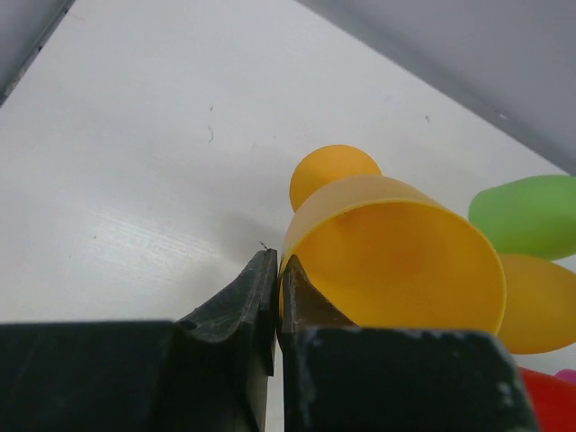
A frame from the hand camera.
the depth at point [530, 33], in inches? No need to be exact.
approx. 20 in
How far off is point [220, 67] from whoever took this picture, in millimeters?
approx. 475 mm
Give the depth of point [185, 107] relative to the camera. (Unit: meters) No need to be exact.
approx. 0.44 m
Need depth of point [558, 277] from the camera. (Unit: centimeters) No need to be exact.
approx. 25 cm
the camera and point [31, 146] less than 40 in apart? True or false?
true
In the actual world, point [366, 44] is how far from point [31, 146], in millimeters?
approx. 507 mm
